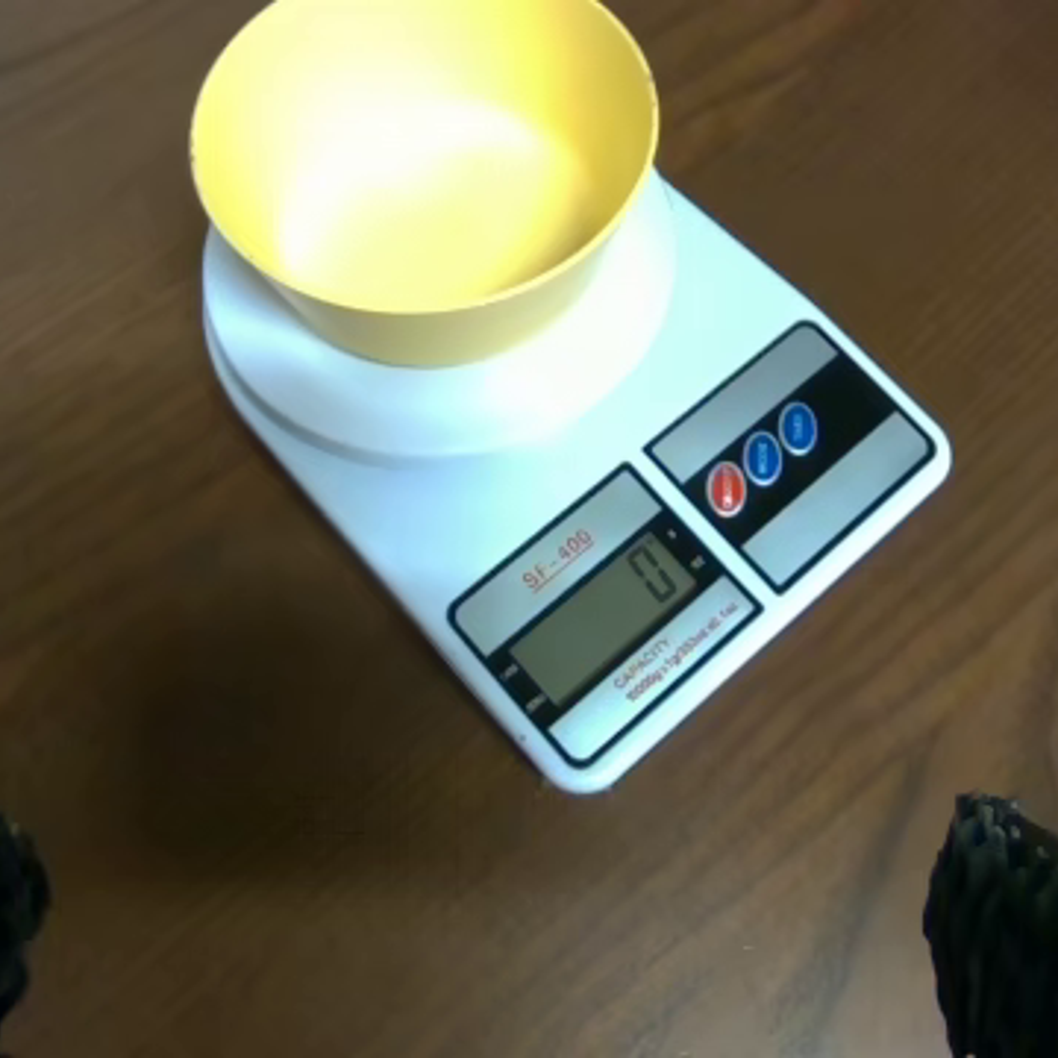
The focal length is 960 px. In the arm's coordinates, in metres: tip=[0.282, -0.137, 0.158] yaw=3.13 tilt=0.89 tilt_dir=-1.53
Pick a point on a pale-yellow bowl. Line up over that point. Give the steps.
Pale-yellow bowl: pixel (424, 177)
Where the gripper would land: (524, 929)
Offset right in the picture: about -0.028 m
Offset up in the picture: about 0.207 m
Picture right, in the arm's axes = (cos(yaw), sin(yaw)) = (cos(3.13), sin(3.13)) = (-1.000, 0.012)
Picture up, in the arm's axes = (-sin(yaw), cos(yaw)) = (-0.012, -1.000)
Move = offset right * picture right + offset up * picture up = -0.028 * (-1.000, 0.012) + 0.207 * (-0.012, -1.000) = (0.026, -0.207) m
Target = tip + move = (0.282, -0.137) + (0.026, -0.207) = (0.308, -0.344) m
Distance to move = sqrt(0.026^2 + (-0.207)^2) = 0.209 m
Lined up to begin with (within 0.02 m)? 0.209 >= 0.02, so no
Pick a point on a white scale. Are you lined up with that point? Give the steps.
White scale: pixel (724, 504)
Where the gripper would land: (524, 929)
Offset right in the picture: about 0.057 m
Offset up in the picture: about 0.111 m
Picture right, in the arm's axes = (cos(yaw), sin(yaw)) = (cos(3.13), sin(3.13)) = (-1.000, 0.012)
Picture up, in the arm's axes = (-sin(yaw), cos(yaw)) = (-0.012, -1.000)
Move = offset right * picture right + offset up * picture up = 0.057 * (-1.000, 0.012) + 0.111 * (-0.012, -1.000) = (-0.058, -0.110) m
Target = tip + move = (0.282, -0.137) + (-0.058, -0.110) = (0.224, -0.247) m
Distance to move = sqrt((-0.058)^2 + (-0.110)^2) = 0.124 m
Lined up (within 0.02 m)? 0.124 >= 0.02, so no
